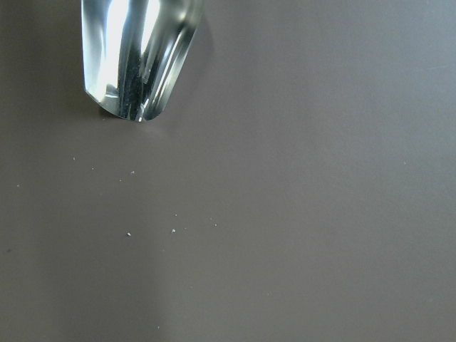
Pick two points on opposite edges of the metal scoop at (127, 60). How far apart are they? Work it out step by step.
Actual size ≈ 8.3 cm
Edges: (83, 60), (184, 60)
Apparent size = 184 − 83 = 101 px
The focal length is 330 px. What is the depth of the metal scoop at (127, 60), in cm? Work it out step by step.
Depth = focal length × actual size ÷ apparent size = 330 × 8.3 ÷ 101 = 27.1 cm
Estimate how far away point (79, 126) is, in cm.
29.5
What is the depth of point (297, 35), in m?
0.302
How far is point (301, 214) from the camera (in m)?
0.301
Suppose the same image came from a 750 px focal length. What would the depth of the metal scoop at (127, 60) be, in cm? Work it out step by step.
Depth = focal length × actual size ÷ apparent size = 750 × 8.3 ÷ 101 = 61.6 cm
